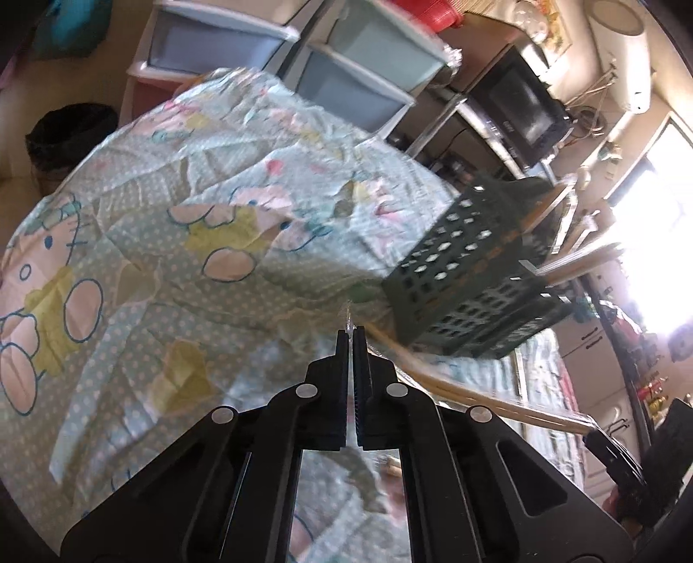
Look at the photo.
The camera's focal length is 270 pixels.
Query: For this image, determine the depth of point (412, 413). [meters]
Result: I'd say 0.068 m.
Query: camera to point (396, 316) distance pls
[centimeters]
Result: 20.1 cm.
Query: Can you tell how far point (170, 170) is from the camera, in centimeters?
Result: It's roughly 15.8 cm from the lens.
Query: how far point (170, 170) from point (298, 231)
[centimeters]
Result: About 11.3 cm apart.
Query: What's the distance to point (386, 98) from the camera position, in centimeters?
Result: I'd estimate 55.0 cm.
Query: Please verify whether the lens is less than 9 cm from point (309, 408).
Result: Yes.
